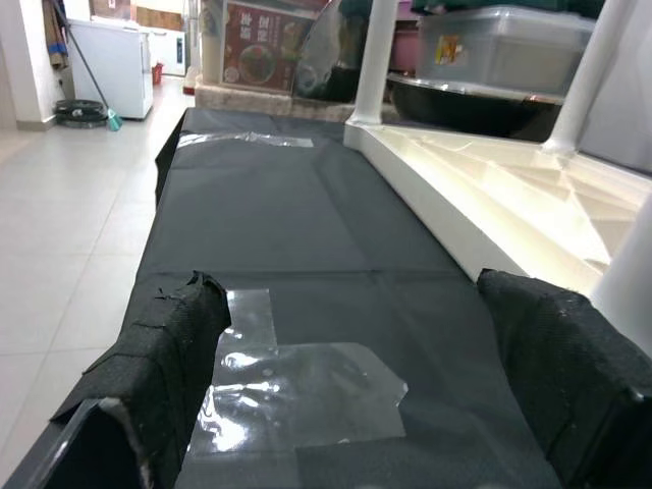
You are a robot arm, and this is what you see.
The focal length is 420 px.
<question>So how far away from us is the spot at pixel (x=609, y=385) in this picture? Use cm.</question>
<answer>About 6.3 centimetres.</answer>
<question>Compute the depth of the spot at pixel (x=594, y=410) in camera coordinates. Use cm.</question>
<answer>About 6.5 centimetres.</answer>
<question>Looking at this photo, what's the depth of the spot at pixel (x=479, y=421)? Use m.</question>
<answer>About 0.176 metres.</answer>
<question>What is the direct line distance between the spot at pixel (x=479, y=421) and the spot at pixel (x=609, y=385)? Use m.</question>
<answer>About 0.126 metres.</answer>
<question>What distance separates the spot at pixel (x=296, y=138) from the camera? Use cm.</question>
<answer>About 60.6 centimetres.</answer>
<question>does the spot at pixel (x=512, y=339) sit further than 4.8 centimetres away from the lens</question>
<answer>Yes.</answer>
